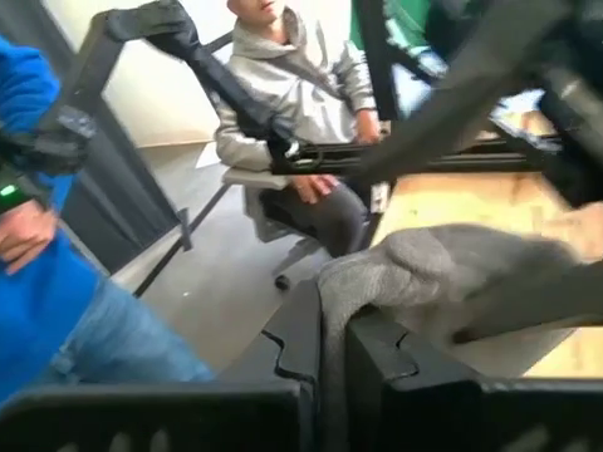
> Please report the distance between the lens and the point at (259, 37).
1.36 metres
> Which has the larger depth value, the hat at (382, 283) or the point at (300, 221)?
the point at (300, 221)
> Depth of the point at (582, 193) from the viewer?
0.15 metres
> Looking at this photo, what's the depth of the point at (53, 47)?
1.73 metres
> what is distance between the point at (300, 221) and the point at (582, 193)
1.14 metres
